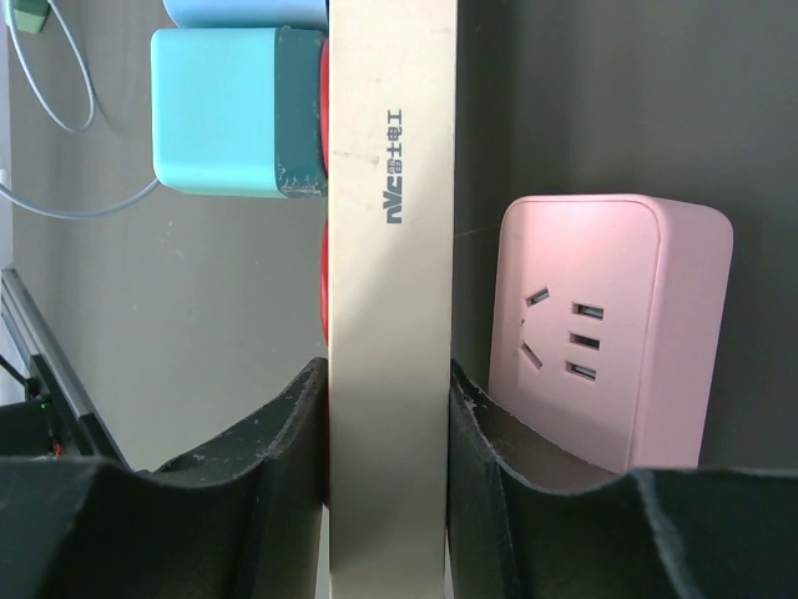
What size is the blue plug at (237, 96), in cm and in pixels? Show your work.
Actual span ≈ 4.2 cm
Endpoints: (237, 28), (238, 195)
Span in pixels = √((238 − 237)² + (195 − 28)²) = 167 px
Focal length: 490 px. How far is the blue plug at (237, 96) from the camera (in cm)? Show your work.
Distance = focal length × actual span ÷ span in pixels = 490 × 4.2 ÷ 167 = 12.3 cm
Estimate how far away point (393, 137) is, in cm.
10.9
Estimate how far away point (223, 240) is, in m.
0.26
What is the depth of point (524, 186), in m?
0.14
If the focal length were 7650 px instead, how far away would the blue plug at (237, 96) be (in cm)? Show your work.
Distance = focal length × actual span ÷ span in pixels = 7650 × 4.2 ÷ 167 = 192.4 cm
